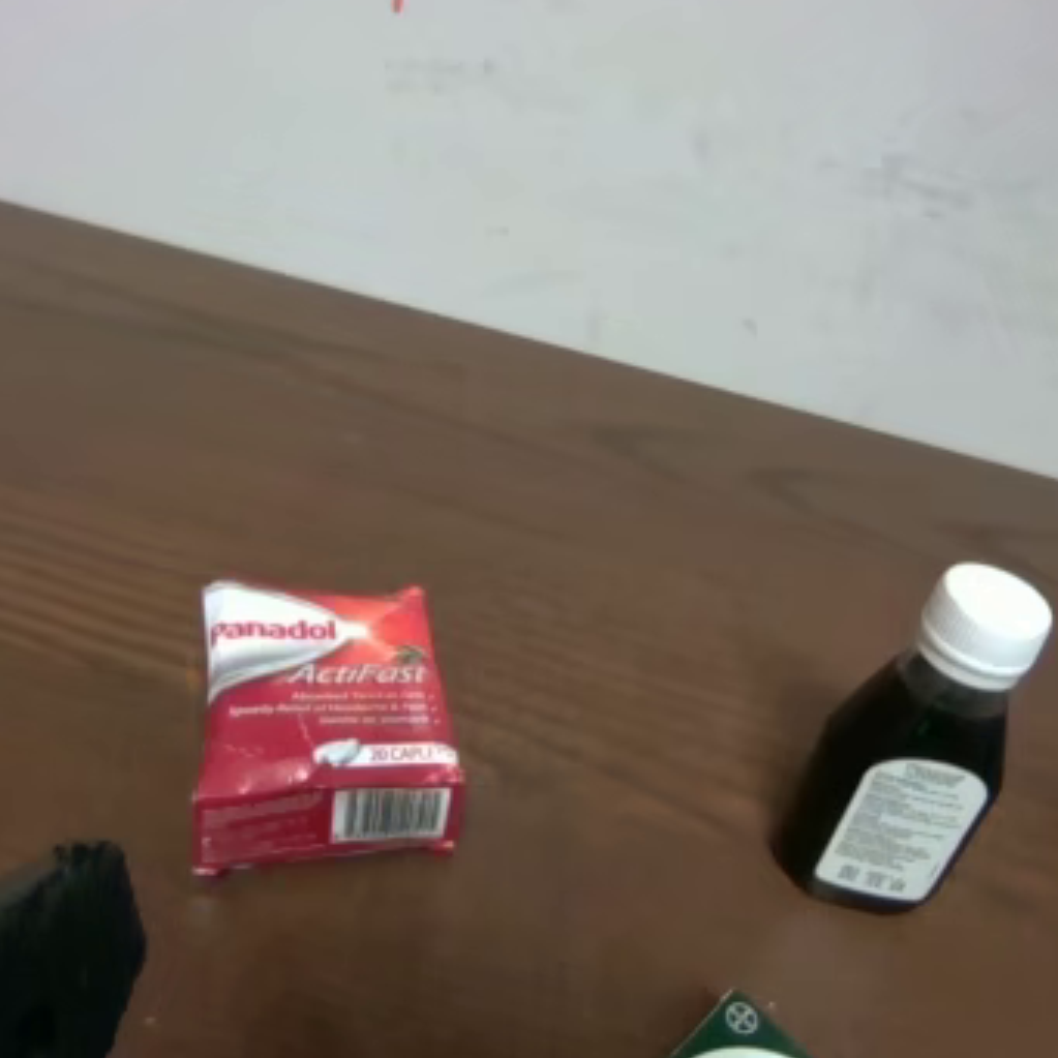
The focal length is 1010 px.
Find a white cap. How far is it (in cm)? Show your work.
Position in the image: (988, 618)
Endpoints: (929, 600), (1037, 654)
Size in the image = √((1037 - 929)² + (654 - 600)²) = 121 px
True size ≈ 3.0 cm
Depth = focal length · true size / size in the image = 1010 · 3.0 / 121 = 25.0 cm
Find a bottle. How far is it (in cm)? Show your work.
Position in the image: (904, 777)
Endpoints: (845, 701), (1000, 779)
Size in the image = √((1000 - 845)² + (779 - 701)²) = 174 px
True size ≈ 4.6 cm
Depth = focal length · true size / size in the image = 1010 · 4.6 / 174 = 26.7 cm
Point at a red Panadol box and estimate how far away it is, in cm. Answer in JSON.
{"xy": [330, 777], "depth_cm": 26.5}
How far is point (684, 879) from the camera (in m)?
0.30
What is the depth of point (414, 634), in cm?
31.5
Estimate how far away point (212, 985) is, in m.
0.25
